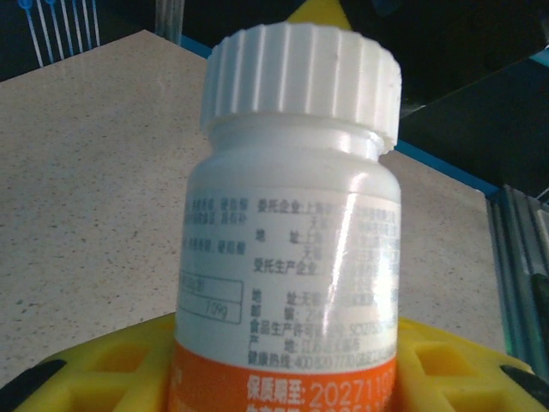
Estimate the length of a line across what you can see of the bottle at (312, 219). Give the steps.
Real size: about 3.9 cm
Edges: (184, 215), (399, 223)
Size in the image = sqrt((399 - 184)^2 + (223 - 215)^2) = 215 px
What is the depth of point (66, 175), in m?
0.365
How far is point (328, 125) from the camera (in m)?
0.054
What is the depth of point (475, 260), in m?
0.462
